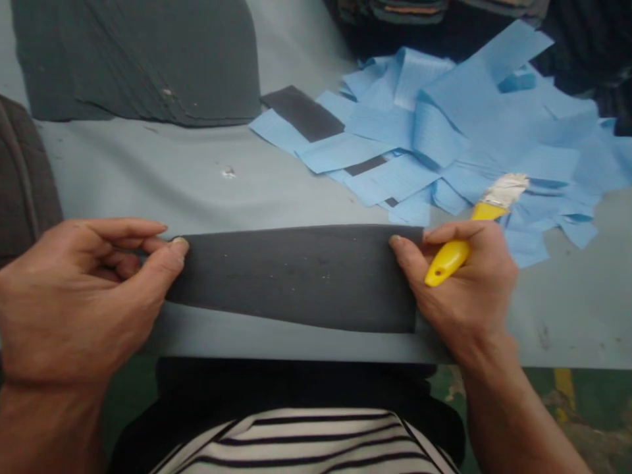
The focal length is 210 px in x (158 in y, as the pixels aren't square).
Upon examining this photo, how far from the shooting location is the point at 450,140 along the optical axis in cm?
22.4

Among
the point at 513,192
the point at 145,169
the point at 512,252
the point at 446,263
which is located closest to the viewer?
the point at 446,263

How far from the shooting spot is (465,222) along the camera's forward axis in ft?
0.51

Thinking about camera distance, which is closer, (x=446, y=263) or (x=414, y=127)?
(x=446, y=263)

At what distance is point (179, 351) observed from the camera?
0.576 feet

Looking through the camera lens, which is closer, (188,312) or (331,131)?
(188,312)

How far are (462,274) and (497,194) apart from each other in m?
0.10

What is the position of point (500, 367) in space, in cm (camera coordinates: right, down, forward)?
(13.5, 12.7, 14.5)

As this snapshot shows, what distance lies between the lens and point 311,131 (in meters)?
0.23

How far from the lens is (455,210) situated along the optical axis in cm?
22.9

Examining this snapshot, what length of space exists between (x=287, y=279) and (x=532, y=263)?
279 millimetres

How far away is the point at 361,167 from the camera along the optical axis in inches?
9.06

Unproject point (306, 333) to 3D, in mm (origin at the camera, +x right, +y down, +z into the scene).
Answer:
(-8, 112, 181)

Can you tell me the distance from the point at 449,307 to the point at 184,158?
29.0 centimetres

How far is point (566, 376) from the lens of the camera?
1084mm

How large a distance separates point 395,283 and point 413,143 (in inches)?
7.97

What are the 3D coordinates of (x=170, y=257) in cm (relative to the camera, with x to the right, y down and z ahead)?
(-10.6, 2.0, 15.7)

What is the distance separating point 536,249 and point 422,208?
0.501ft

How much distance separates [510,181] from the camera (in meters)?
0.18

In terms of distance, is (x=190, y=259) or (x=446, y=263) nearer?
(x=446, y=263)

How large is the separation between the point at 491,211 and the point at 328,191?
14.8 centimetres

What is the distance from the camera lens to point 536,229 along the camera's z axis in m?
0.23

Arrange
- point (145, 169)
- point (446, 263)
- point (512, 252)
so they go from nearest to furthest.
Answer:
point (446, 263) → point (145, 169) → point (512, 252)
